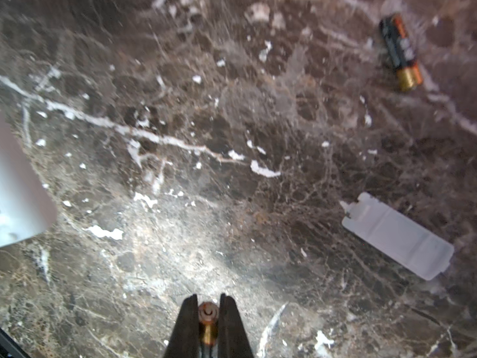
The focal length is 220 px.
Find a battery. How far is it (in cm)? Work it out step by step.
Position in the image: (392, 24)
Opposite edges: (389, 16), (413, 88)
Size in pixels = sqrt((413 - 389)**2 + (88 - 16)**2) = 76 px
Actual size ~ 4.5 cm
Distance = focal length * actual size / size in pixels = 220 * 4.5 / 76 = 13.0 cm
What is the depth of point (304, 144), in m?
0.15
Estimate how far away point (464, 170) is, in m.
0.13
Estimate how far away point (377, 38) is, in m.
0.14
